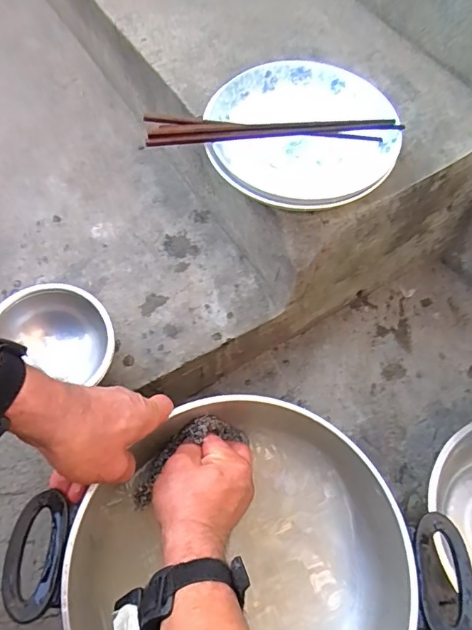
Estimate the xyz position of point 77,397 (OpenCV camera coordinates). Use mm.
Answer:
(-120, 62, 358)

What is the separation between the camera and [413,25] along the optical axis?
2.033 ft

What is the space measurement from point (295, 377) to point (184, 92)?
40.6 centimetres

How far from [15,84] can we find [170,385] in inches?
25.05

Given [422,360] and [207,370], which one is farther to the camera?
[422,360]

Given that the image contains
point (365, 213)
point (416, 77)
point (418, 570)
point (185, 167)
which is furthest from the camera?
point (185, 167)

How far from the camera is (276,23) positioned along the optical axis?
64.4 centimetres

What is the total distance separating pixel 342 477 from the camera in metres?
0.51

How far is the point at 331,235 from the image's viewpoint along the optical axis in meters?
0.51

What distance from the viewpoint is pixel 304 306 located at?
2.054ft

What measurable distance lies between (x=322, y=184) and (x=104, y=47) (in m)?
0.47

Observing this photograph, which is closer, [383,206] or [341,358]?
[383,206]

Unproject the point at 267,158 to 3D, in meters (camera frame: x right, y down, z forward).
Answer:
(0.034, -0.169, 0.512)

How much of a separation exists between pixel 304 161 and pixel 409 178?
0.387 ft

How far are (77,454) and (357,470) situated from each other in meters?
0.30

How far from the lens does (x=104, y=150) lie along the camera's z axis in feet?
2.47

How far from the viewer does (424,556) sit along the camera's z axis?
16.33 inches

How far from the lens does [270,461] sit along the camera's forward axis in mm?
518

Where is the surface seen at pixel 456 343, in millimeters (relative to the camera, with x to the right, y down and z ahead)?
(333, 43, 714)

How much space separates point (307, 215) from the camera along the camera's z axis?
1.613 ft

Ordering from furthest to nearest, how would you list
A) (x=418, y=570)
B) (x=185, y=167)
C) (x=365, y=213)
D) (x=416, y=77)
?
(x=185, y=167), (x=416, y=77), (x=365, y=213), (x=418, y=570)

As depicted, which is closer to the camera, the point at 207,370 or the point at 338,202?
the point at 338,202

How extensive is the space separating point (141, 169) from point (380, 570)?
0.61 metres
